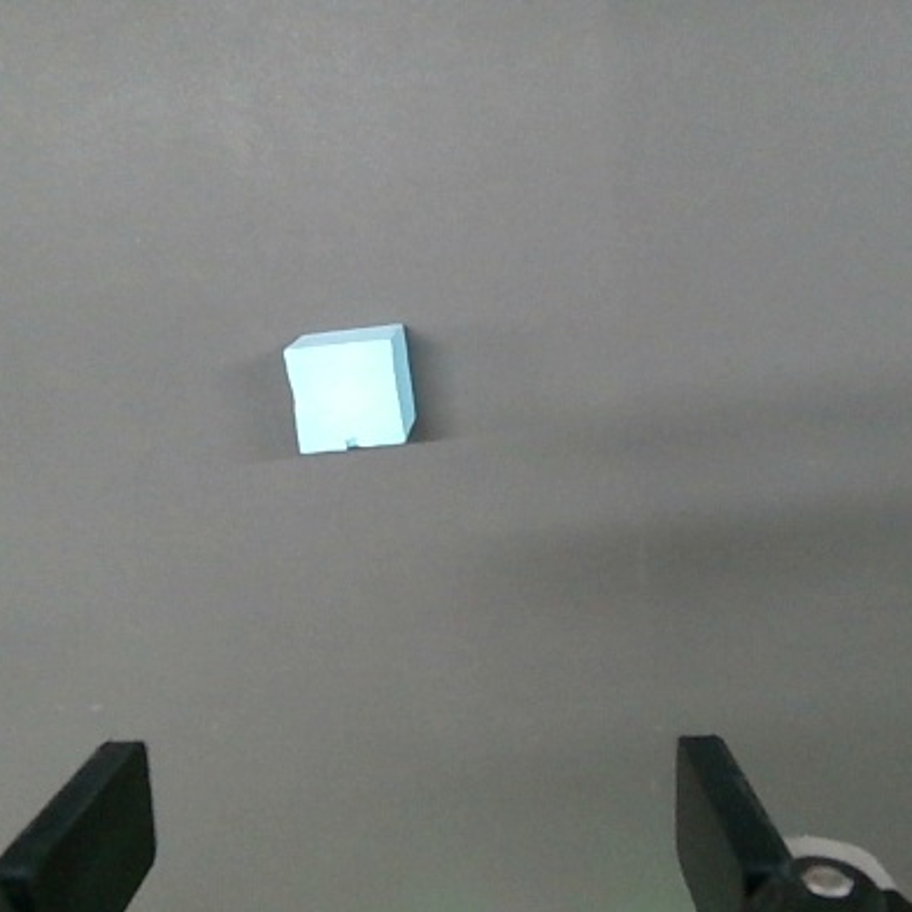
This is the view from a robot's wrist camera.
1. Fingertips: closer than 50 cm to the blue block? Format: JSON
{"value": true}
